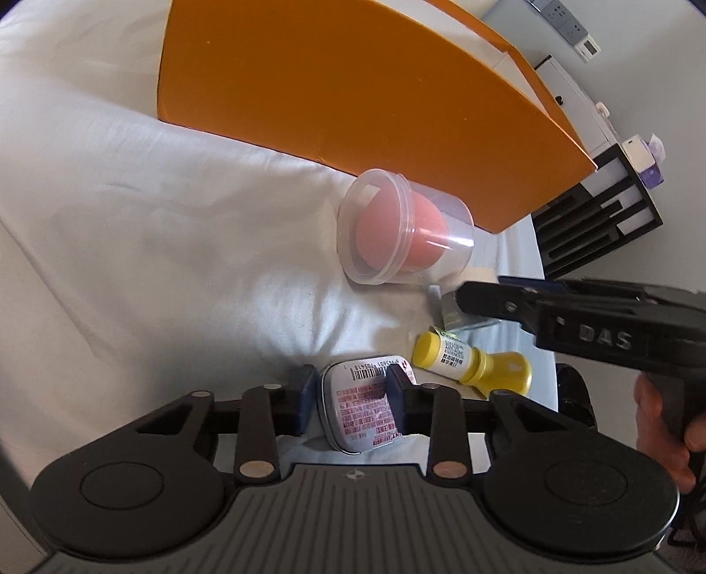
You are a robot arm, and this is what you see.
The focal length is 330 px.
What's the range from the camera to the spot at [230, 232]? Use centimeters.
About 16.9 cm
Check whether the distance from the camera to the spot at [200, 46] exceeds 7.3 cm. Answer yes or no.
Yes
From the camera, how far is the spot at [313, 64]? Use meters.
About 0.134 m
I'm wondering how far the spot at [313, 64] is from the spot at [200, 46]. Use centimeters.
About 5.9 cm
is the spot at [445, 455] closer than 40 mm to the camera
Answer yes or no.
No
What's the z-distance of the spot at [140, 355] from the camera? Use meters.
About 0.125 m
